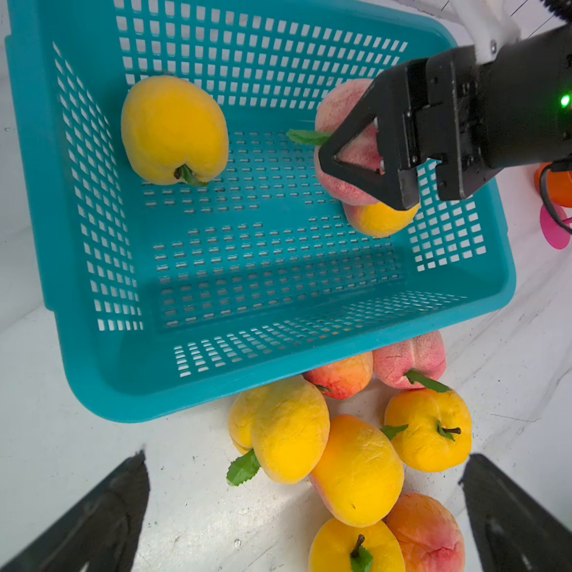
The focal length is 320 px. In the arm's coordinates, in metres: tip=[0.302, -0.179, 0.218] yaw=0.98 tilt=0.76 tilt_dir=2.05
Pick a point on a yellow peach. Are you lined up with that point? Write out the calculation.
Yellow peach: pixel (379, 219)
Where the gripper would land if it went straight down: (198, 391)
Offset right in the image ~ 0.149 m
Offset up in the image ~ 0.143 m
Image right, in the arm's axes = (cos(yaw), sin(yaw)) = (cos(0.98), sin(0.98)) = (0.557, 0.830)
Image up, in the arm's axes = (-sin(yaw), cos(yaw)) = (-0.830, 0.557)
Move = offset right * image right + offset up * image up = 0.149 * (0.557, 0.830) + 0.143 * (-0.830, 0.557) = (-0.036, 0.203) m
New position = tip + move = (0.302, -0.179) + (-0.036, 0.203) = (0.266, 0.024) m
Length of the move = sqrt((-0.036)**2 + 0.203**2) = 0.206 m
Lined up (within 0.02 m)? 0.206 >= 0.02, so no
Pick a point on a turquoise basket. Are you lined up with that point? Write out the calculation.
Turquoise basket: pixel (83, 346)
Where the gripper would land if it went straight down: (198, 391)
Offset right in the image ~ -0.072 m
Offset up in the image ~ 0.034 m
Image right, in the arm's axes = (cos(yaw), sin(yaw)) = (cos(0.98), sin(0.98)) = (0.557, 0.830)
Image up, in the arm's axes = (-sin(yaw), cos(yaw)) = (-0.830, 0.557)
Move = offset right * image right + offset up * image up = -0.072 * (0.557, 0.830) + 0.034 * (-0.830, 0.557) = (-0.068, -0.041) m
New position = tip + move = (0.302, -0.179) + (-0.068, -0.041) = (0.234, -0.220) m
Length of the move = sqrt((-0.068)**2 + (-0.041)**2) = 0.079 m
Lined up (within 0.02 m)? 0.079 >= 0.02, so no
